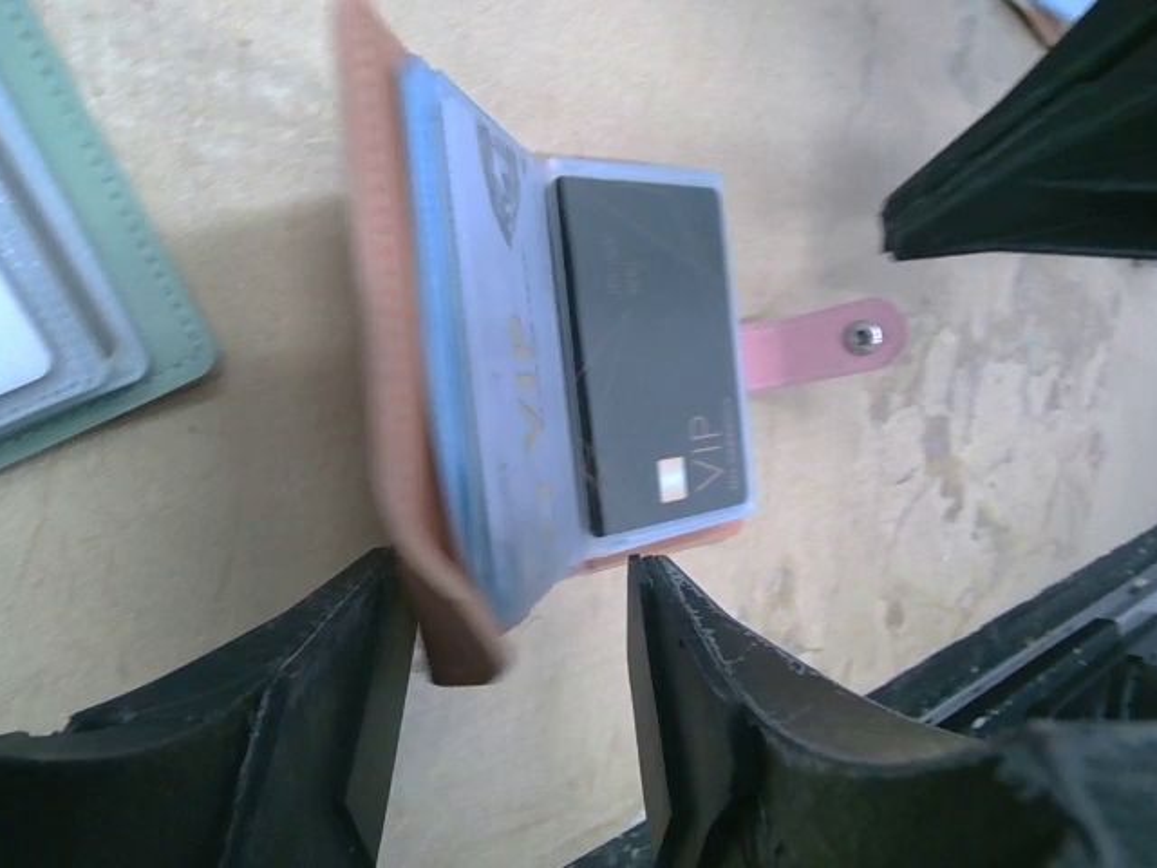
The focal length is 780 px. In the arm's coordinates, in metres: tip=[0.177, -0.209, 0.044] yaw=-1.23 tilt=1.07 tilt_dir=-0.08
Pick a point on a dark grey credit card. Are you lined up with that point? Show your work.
Dark grey credit card: pixel (642, 234)
Spot straight below the gripper: (519, 568)
Error right in the picture: about 0.044 m
Error up in the picture: about 0.079 m
Picture right, in the arm's axes = (cos(yaw), sin(yaw)) = (cos(-1.23), sin(-1.23)) = (0.334, -0.942)
Picture up, in the arm's axes = (-sin(yaw), cos(yaw)) = (0.942, 0.334)
Move = error right * picture right + error up * picture up = 0.044 * (0.334, -0.942) + 0.079 * (0.942, 0.334) = (0.089, -0.015) m
New position = tip + move = (0.177, -0.209) + (0.089, -0.015) = (0.266, -0.224) m
Distance to move = sqrt(0.089^2 + (-0.015)^2) = 0.090 m
Lined up (within 0.02 m)? 0.090 >= 0.02, so no
